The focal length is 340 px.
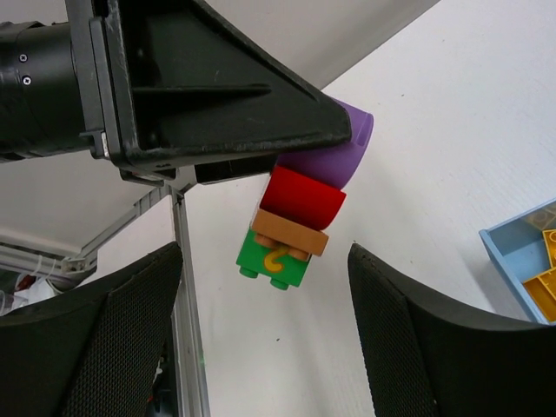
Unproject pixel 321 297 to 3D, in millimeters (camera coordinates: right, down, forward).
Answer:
(50, 95, 388)

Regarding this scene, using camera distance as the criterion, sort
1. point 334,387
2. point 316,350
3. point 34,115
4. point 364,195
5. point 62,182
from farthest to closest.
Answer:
point 62,182 → point 364,195 → point 316,350 → point 334,387 → point 34,115

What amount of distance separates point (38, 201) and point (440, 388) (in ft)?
2.433

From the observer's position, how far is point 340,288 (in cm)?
37.8

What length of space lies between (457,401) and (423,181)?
1.109 ft

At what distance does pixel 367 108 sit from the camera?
45.4cm

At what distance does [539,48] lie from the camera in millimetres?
353

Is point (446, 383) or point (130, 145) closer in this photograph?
point (446, 383)

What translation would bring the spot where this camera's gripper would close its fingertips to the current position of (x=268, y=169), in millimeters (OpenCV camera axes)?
(1, -42, 52)

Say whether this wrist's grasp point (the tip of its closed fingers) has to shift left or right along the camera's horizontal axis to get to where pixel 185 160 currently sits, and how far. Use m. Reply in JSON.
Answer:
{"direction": "left", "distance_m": 0.026}

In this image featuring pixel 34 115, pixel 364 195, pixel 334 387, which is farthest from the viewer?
pixel 364 195

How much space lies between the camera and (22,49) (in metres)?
0.136

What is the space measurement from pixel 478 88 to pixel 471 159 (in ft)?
0.296

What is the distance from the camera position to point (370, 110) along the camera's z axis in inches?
17.69

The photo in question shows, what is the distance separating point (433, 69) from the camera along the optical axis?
0.420m

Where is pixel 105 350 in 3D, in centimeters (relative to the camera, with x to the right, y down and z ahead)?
(-4.3, 3.4, 8.4)

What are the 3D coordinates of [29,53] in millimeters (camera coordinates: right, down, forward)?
(-100, -65, 136)

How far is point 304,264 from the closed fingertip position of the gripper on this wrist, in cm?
1.9

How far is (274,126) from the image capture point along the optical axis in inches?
5.00

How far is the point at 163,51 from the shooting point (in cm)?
12.4

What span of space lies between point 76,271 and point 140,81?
734mm

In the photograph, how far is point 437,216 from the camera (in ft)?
1.140

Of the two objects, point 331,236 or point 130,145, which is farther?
point 331,236

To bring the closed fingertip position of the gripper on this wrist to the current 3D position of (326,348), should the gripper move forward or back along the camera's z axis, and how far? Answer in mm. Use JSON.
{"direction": "forward", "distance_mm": 213}

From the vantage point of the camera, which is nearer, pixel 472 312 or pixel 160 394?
pixel 472 312

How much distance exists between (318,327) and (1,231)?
643mm

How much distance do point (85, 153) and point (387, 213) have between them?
0.502m
